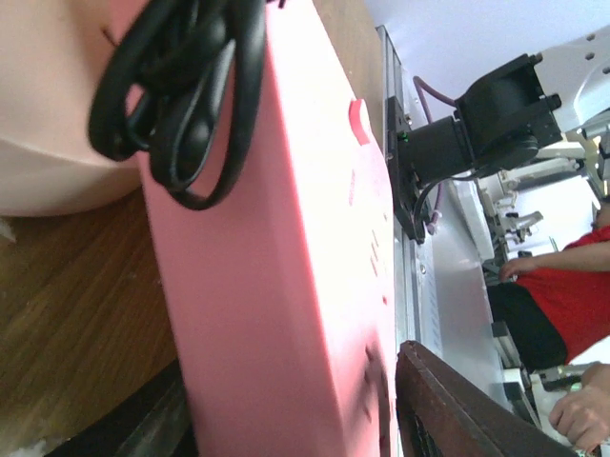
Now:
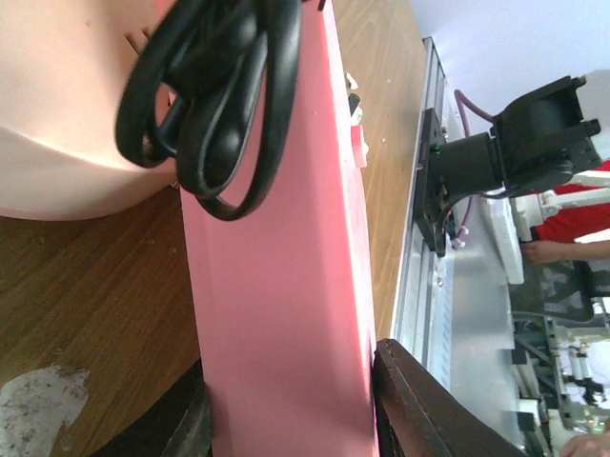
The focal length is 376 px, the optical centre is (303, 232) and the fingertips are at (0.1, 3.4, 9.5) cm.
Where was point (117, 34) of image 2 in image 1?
[88, 31]
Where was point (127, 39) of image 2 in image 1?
[103, 33]
